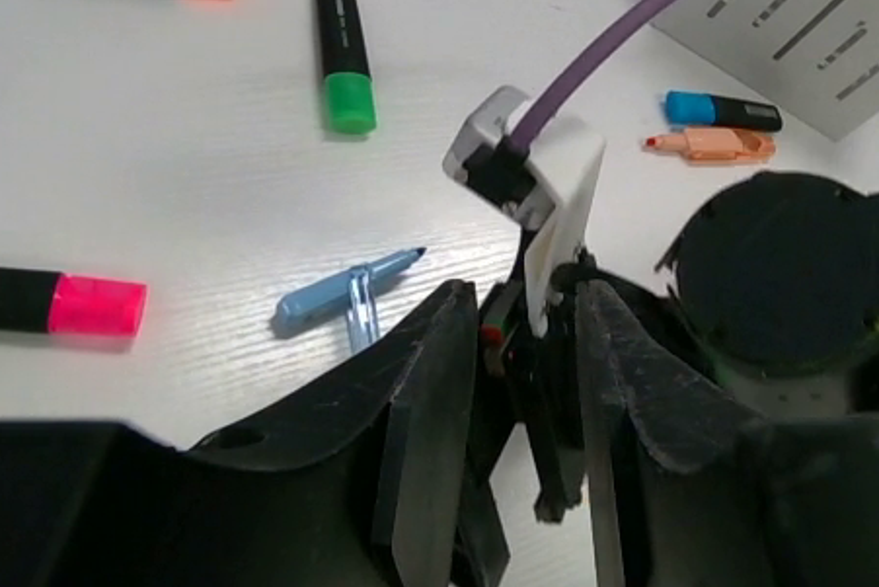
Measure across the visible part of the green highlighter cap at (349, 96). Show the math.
Actual span ≈ 3.5 cm
Edge pixels: (349, 73), (349, 133)
Span in pixels = 133 - 73 = 60 px
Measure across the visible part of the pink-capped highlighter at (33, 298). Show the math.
Actual span ≈ 2.5 cm
Edge pixels: (31, 333), (36, 272)
Span in pixels = sqrt((36 - 31)^2 + (333 - 272)^2) = 61 px
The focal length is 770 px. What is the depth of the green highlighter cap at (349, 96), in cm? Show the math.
Depth = focal length * actual span / span in pixels = 770 * 3.5 / 60 = 44.9 cm
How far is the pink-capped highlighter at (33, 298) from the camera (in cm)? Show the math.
Depth = focal length * actual span / span in pixels = 770 * 2.5 / 61 = 31.6 cm
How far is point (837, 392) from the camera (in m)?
0.187
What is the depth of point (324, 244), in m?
0.395
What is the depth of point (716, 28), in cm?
57.7
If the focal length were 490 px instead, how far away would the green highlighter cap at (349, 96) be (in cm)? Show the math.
Depth = focal length * actual span / span in pixels = 490 * 3.5 / 60 = 28.6 cm
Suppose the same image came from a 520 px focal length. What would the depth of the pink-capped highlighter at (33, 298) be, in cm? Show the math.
Depth = focal length * actual span / span in pixels = 520 * 2.5 / 61 = 21.3 cm
